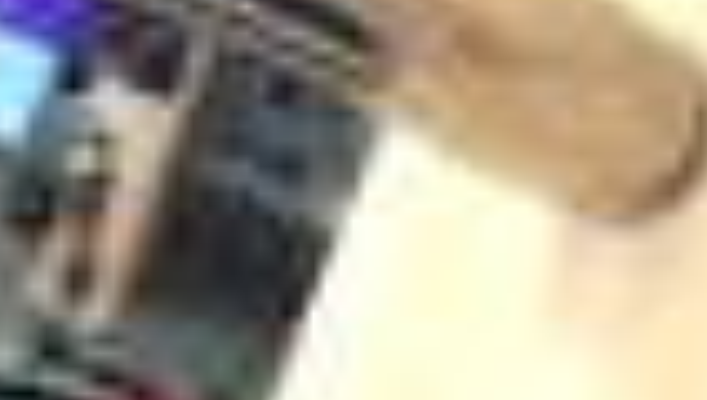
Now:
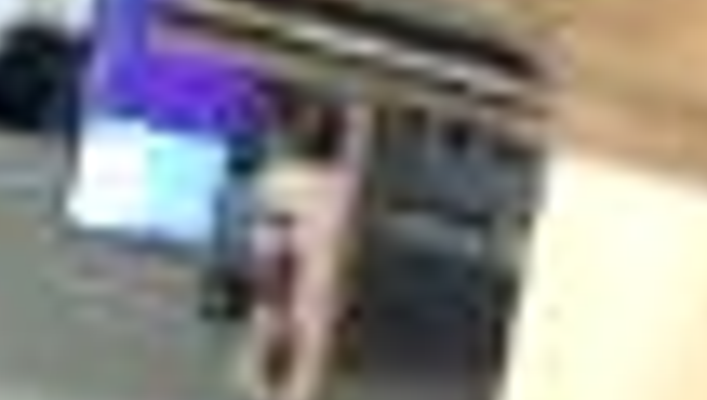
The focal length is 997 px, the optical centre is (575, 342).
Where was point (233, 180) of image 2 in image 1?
[60, 90]
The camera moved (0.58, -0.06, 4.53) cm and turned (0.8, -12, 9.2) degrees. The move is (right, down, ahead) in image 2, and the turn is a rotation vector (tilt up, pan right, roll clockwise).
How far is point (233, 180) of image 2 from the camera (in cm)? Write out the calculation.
In image 1: (60, 90)
Lens distortion: too large to triangulate
Estimated depth ~ 206.6 cm
